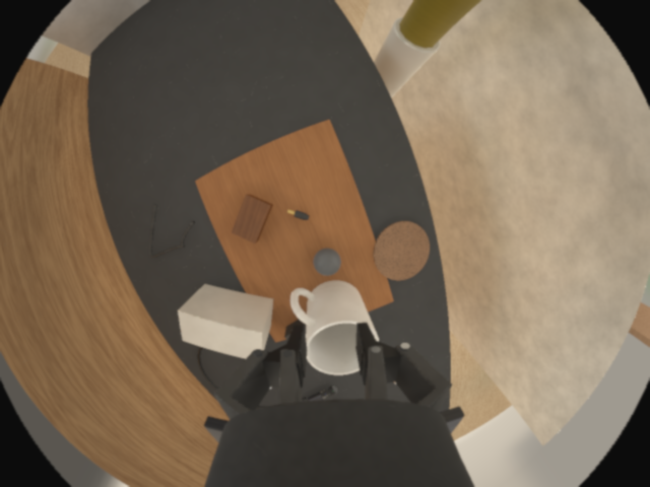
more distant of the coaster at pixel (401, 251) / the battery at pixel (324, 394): The battery.
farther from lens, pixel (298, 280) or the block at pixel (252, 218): Pixel (298, 280).
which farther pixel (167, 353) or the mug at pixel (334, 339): Pixel (167, 353).
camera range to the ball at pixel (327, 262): 29.3 cm.
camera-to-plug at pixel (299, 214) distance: 30.4 cm.
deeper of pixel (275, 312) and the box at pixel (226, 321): Pixel (275, 312).
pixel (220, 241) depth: 31.8 cm.
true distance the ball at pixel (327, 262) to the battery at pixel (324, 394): 31.5 cm.
